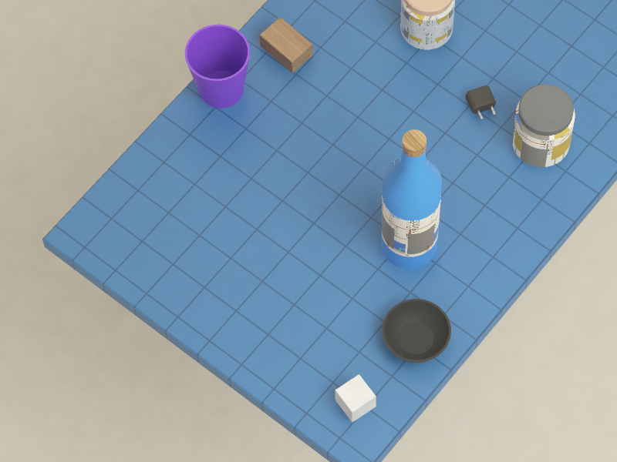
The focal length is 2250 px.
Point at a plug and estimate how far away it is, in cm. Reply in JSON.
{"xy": [480, 100], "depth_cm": 312.5}
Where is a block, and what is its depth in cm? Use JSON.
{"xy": [286, 45], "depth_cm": 315.8}
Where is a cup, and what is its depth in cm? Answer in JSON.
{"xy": [218, 64], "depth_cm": 316.4}
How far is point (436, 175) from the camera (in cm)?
287.1
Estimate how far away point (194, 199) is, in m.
3.093
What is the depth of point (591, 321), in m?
3.814
